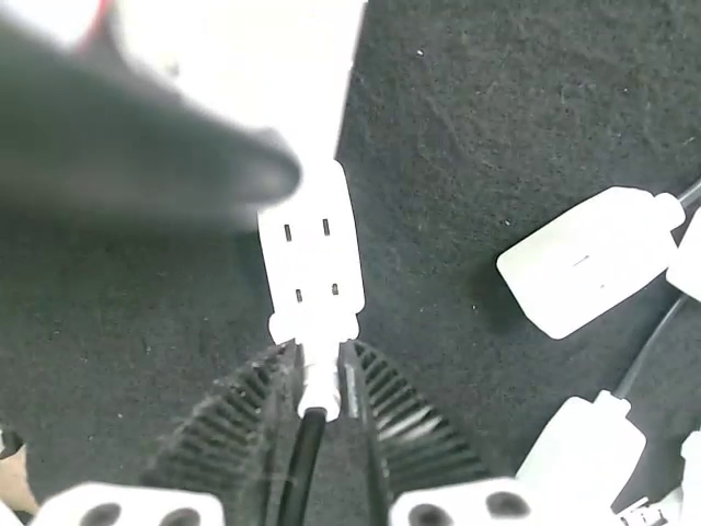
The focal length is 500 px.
Operator: Where along the depth axis is the spot at pixel (160,260), counting from the camera?
A. 53 cm
B. 10 cm
C. 17 cm
D. 30 cm
Robot: C.
Operator: closest to cam between the white outlet socket near (312,264) and the spot at pixel (385,442)?
A. the spot at pixel (385,442)
B. the white outlet socket near (312,264)
Robot: A.
Operator: Please compute the straight-line distance between the white outlet socket near (312,264) and the spot at pixel (385,442).
A. 4 cm
B. 9 cm
C. 6 cm
Robot: C.
Operator: In terms of depth, which comes first from the camera: the spot at pixel (509,173) or the spot at pixel (481,342)?
A. the spot at pixel (509,173)
B. the spot at pixel (481,342)
Robot: A.
